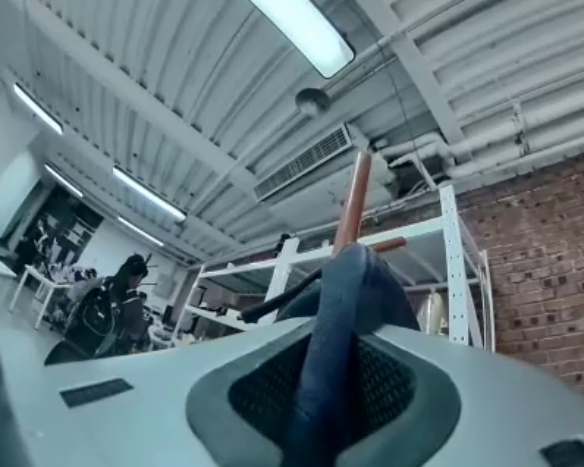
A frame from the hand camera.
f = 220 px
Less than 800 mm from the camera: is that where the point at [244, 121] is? No.
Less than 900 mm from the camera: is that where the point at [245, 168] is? No.
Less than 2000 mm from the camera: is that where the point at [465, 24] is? Yes.
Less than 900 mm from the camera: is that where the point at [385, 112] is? No.
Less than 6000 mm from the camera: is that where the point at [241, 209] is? Yes.
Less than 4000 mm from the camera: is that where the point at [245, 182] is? Yes.
